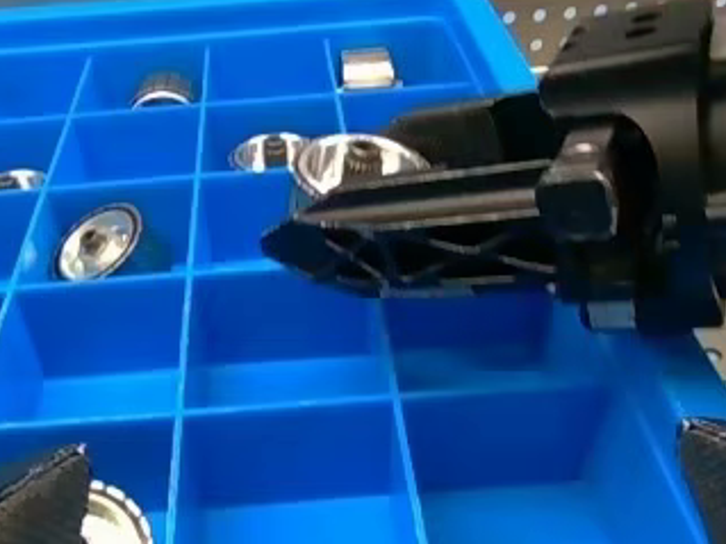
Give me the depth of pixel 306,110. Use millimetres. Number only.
366
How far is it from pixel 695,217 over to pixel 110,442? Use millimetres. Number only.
147
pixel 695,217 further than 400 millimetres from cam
No.
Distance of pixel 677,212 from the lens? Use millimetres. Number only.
178
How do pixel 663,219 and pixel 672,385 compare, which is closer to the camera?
pixel 663,219
